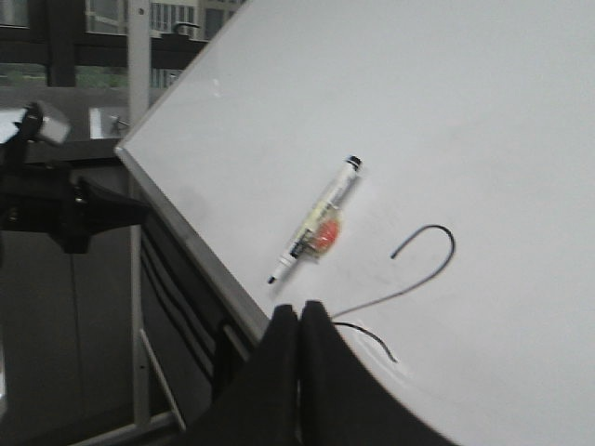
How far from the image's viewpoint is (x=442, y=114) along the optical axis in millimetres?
407

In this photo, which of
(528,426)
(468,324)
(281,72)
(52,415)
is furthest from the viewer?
(52,415)

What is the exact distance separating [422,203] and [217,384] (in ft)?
1.36

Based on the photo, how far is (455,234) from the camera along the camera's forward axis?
0.34 m

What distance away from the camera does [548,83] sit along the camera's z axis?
1.181 ft

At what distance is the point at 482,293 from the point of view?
30.5 cm

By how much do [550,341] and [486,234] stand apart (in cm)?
8.3

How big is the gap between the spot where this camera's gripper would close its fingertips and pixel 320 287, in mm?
274

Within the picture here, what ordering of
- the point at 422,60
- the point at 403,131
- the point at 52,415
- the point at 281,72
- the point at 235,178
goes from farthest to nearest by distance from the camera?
the point at 52,415 → the point at 281,72 → the point at 235,178 → the point at 422,60 → the point at 403,131

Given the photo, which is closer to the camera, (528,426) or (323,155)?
(528,426)

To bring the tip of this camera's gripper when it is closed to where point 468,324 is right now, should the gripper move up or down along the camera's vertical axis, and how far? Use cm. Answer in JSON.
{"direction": "down", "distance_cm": 4.1}

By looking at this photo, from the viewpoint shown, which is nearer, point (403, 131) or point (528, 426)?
point (528, 426)

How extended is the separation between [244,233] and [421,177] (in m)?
0.20

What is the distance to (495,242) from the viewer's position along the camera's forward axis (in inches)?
12.52

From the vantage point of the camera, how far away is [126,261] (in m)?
1.05

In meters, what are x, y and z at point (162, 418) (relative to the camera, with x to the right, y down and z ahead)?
(-0.384, 0.568, 1.270)

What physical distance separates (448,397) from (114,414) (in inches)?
46.62

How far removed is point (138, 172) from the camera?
0.74m

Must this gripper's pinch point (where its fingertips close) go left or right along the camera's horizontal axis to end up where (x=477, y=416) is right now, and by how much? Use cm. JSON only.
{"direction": "right", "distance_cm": 10.3}

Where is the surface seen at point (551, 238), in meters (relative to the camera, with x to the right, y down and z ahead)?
(0.162, 0.016, 0.298)

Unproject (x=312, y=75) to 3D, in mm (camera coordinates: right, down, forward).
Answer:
(15, -173, 573)

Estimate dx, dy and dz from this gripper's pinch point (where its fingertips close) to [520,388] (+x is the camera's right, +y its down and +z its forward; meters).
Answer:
(0.126, 0.069, 0.148)

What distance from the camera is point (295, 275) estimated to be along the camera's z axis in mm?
413

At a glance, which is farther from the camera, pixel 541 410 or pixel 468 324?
pixel 468 324

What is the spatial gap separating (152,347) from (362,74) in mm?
772

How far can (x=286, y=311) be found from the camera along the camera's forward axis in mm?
106
